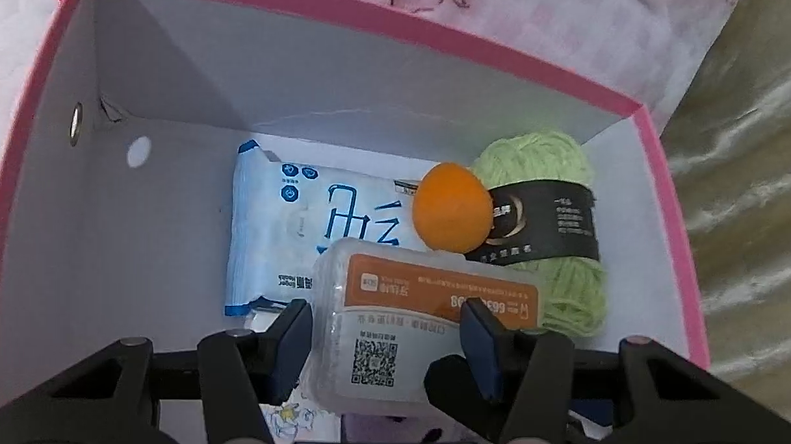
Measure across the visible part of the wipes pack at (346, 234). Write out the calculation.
True span: about 9.5 cm
Edge pixels: (230, 226), (421, 240)
Span in pixels = sqrt((421 - 230)^2 + (240 - 226)^2) = 192 px
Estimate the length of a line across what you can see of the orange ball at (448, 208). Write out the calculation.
True span: about 4.0 cm
Edge pixels: (411, 208), (492, 208)
Span in pixels = 492 - 411 = 81 px
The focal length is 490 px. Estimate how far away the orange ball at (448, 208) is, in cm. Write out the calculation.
Depth = focal length * true span / span in pixels = 490 * 4.0 / 81 = 24.2 cm
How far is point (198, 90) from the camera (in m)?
0.211
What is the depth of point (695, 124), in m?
0.563
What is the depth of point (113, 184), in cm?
20.8
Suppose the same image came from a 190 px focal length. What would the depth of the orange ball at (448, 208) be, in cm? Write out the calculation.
Depth = focal length * true span / span in pixels = 190 * 4.0 / 81 = 9.4 cm
